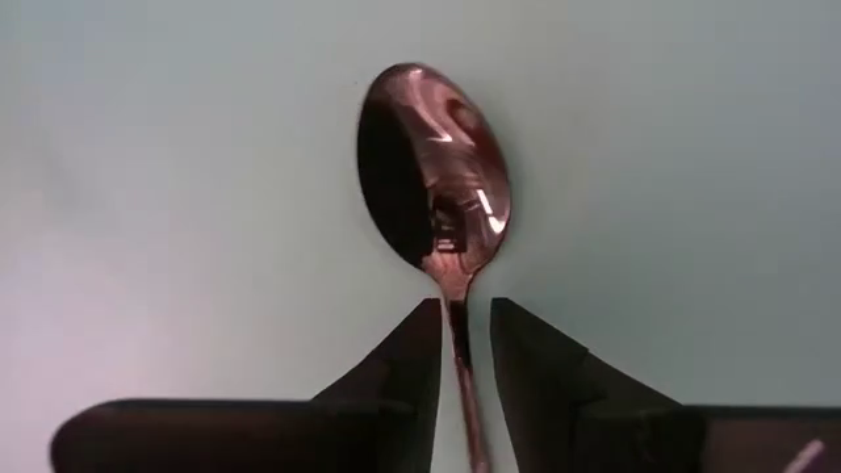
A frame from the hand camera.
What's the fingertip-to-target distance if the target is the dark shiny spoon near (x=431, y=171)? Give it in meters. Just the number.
0.038
